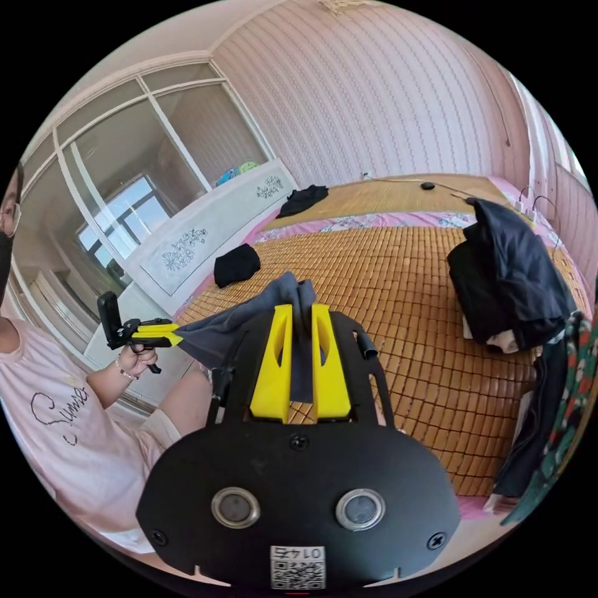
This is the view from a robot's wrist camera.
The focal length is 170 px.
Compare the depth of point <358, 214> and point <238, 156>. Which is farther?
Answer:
Point <238, 156>
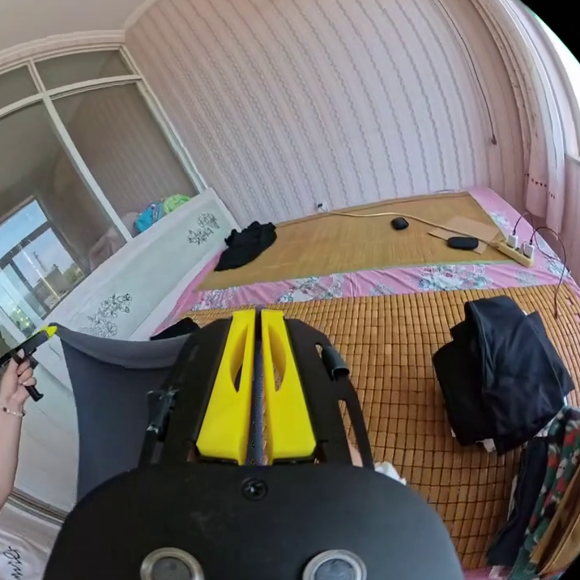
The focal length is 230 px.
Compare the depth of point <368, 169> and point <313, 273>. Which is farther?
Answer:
Point <368, 169>
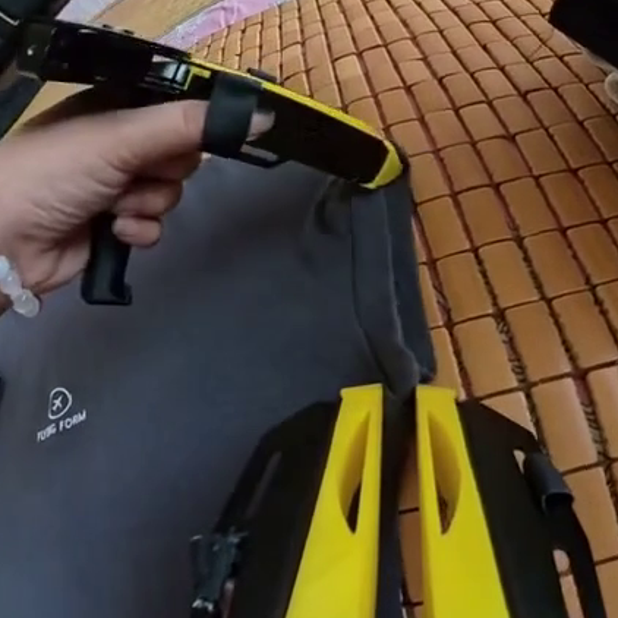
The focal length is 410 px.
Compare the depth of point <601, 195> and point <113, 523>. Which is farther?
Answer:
Point <113, 523>
